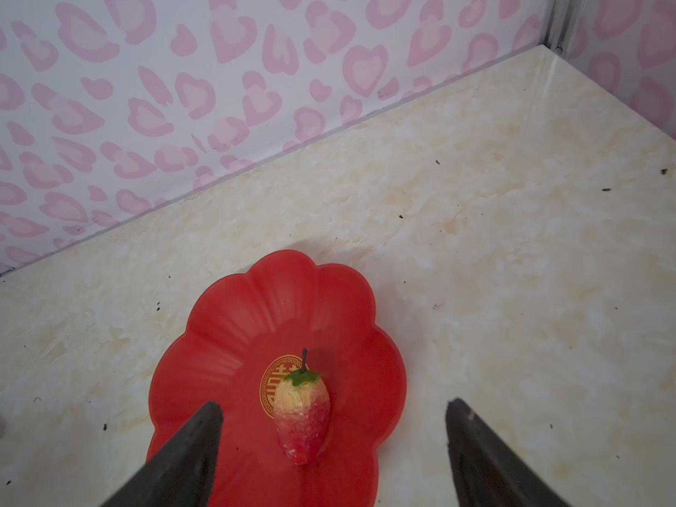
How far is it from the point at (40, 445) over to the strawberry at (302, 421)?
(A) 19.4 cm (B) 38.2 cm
B
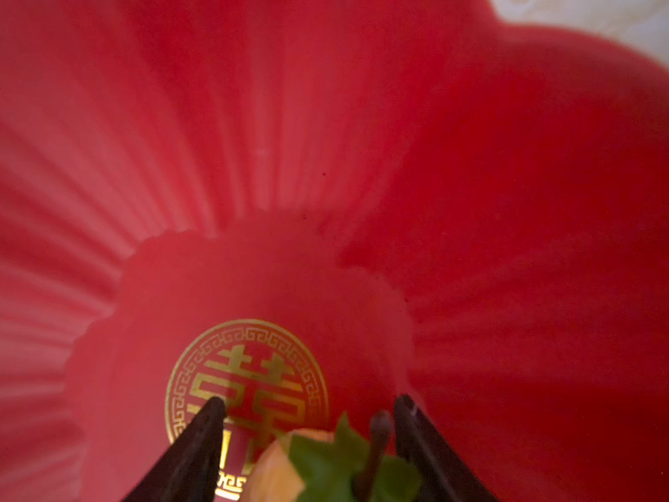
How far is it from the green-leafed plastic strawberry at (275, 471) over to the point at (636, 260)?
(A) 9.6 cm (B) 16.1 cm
A
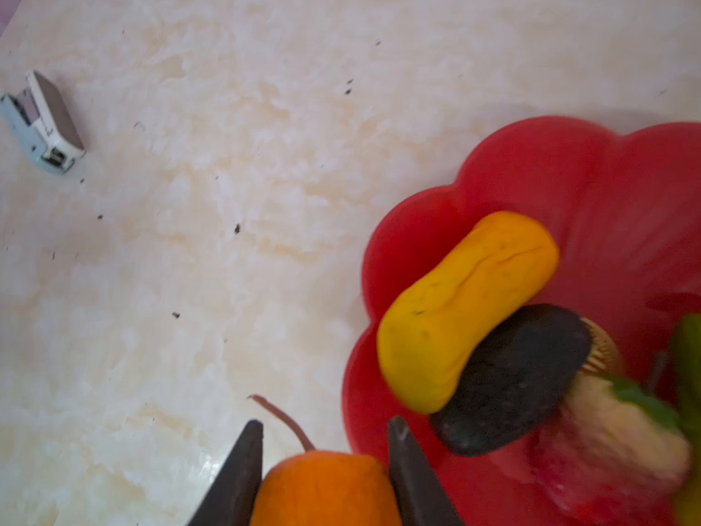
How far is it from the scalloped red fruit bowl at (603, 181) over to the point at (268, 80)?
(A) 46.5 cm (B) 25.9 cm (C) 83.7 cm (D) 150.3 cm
B
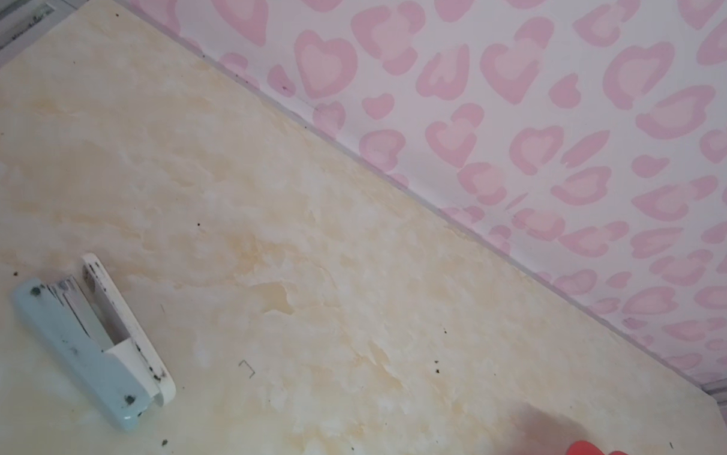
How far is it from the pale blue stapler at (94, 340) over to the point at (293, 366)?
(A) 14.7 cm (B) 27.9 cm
A
